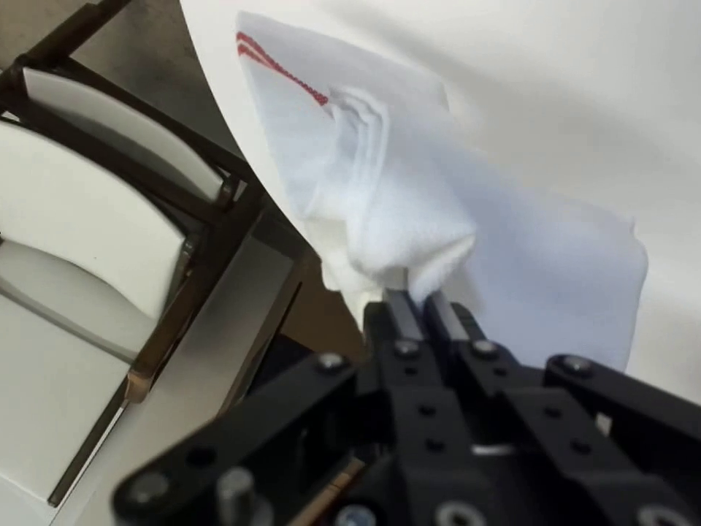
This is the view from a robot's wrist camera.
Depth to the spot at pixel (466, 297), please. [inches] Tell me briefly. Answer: Looking through the camera, the spot at pixel (466, 297) is about 6.1 in away.
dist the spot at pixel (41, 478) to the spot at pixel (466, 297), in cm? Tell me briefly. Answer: The distance from the spot at pixel (41, 478) to the spot at pixel (466, 297) is 122.5 cm.
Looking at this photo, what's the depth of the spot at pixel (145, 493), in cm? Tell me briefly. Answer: The z-distance from the camera to the spot at pixel (145, 493) is 8.2 cm.
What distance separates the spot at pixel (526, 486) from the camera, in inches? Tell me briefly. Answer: From where the picture was taken, the spot at pixel (526, 486) is about 3.6 in away.
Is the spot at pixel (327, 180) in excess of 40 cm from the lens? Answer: no
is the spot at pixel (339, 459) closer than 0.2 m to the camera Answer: yes
